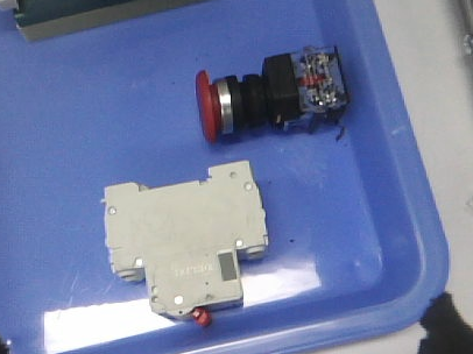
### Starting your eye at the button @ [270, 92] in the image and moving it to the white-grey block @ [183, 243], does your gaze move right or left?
left

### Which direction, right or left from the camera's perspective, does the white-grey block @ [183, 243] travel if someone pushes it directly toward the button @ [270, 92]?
right

